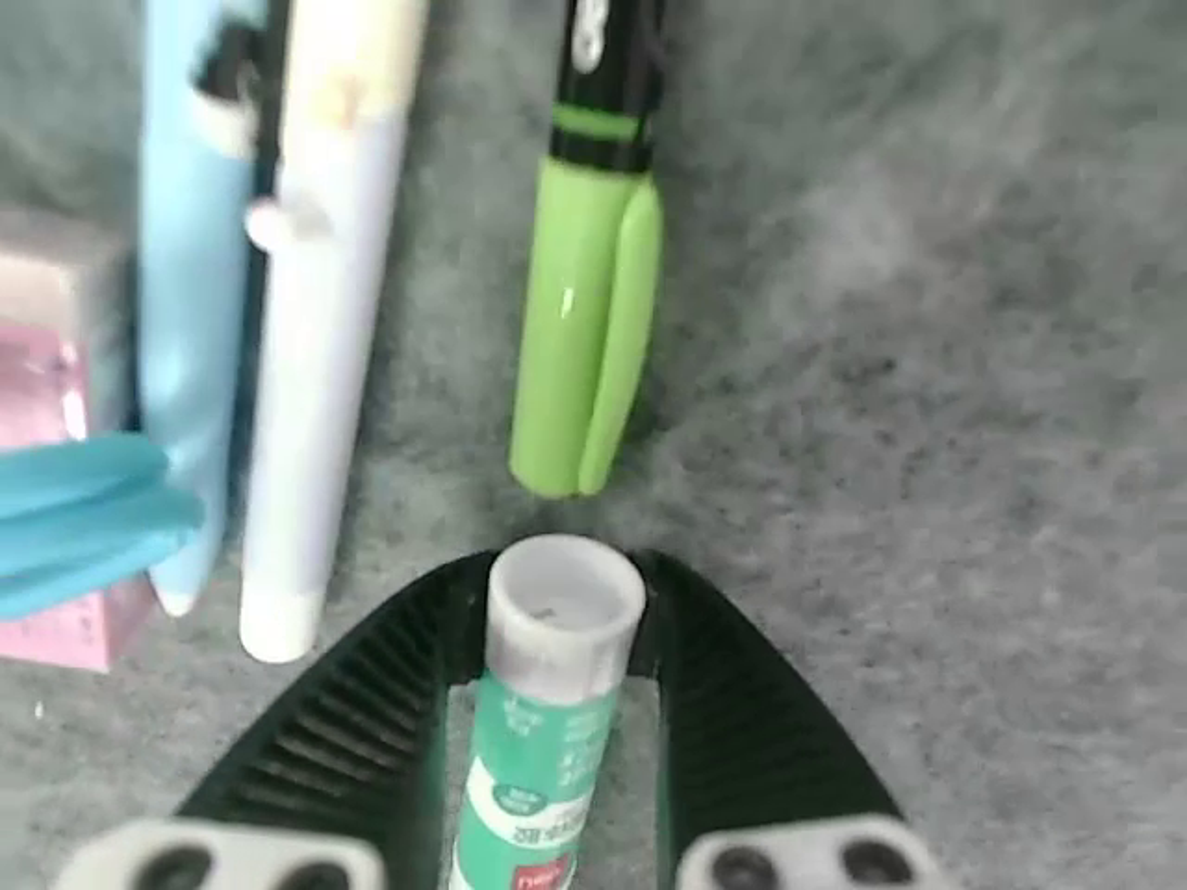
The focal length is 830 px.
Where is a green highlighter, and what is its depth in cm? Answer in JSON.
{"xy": [590, 314], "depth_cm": 9.3}
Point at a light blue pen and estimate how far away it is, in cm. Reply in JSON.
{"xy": [188, 297], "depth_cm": 9.7}
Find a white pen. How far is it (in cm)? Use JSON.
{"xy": [334, 279], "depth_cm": 9.4}
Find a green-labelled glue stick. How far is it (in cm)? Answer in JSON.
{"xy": [548, 724], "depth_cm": 11.1}
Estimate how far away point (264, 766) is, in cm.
8.4
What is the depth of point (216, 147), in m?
0.09
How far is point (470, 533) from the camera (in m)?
0.12
